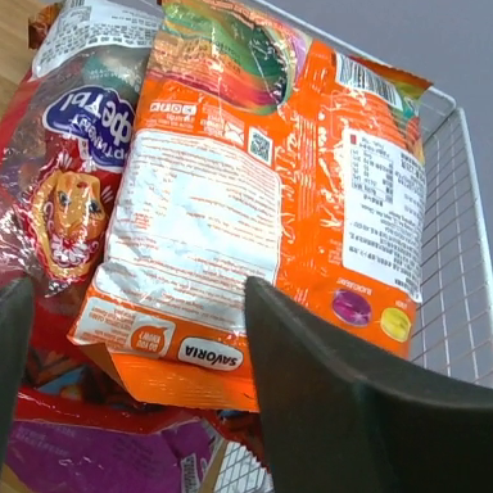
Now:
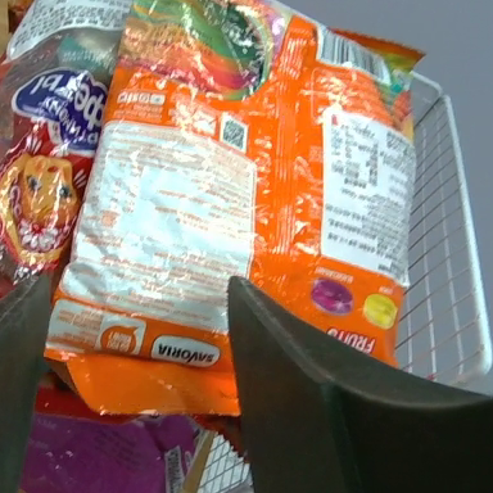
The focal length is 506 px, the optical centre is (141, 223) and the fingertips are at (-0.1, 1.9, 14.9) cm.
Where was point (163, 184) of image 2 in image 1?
[194, 190]
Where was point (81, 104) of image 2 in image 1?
[108, 121]
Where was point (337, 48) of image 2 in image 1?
[353, 72]
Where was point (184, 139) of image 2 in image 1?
[214, 149]
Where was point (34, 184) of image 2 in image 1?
[64, 200]
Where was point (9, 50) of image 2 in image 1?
[35, 68]
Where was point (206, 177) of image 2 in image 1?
[235, 186]
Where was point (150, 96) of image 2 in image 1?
[182, 107]
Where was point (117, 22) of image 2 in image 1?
[141, 40]
